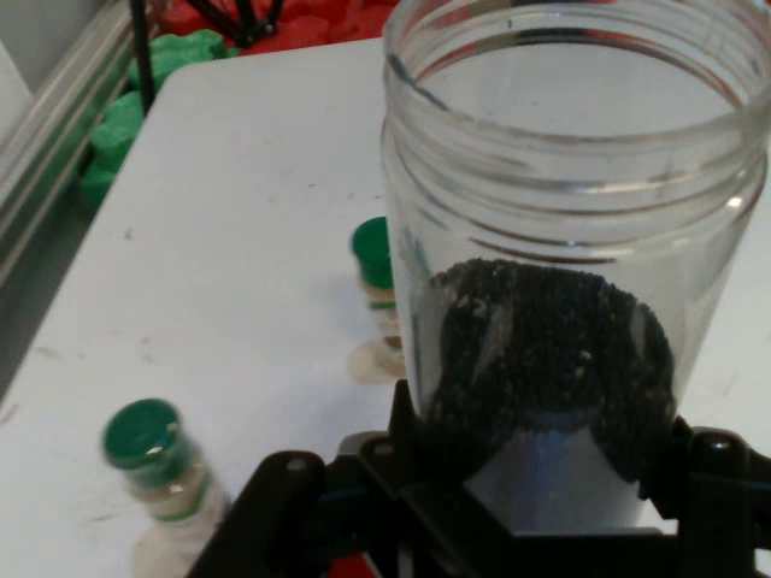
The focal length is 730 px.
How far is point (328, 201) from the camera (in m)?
0.59
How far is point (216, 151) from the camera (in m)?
0.68
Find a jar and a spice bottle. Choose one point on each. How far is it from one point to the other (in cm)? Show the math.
Jar: at (566, 370), depth ~ 12.5 cm
Spice bottle: at (146, 442), depth ~ 32.2 cm
Offset in the image plane ~ 14.6 cm
Depth offset = 32.2 - 12.5 = 19.7 cm
Distance = sqrt(offset in the image plane**2 + depth offset**2) = sqrt(14.6**2 + 19.7**2) = 24.5 cm
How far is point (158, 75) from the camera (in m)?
0.94
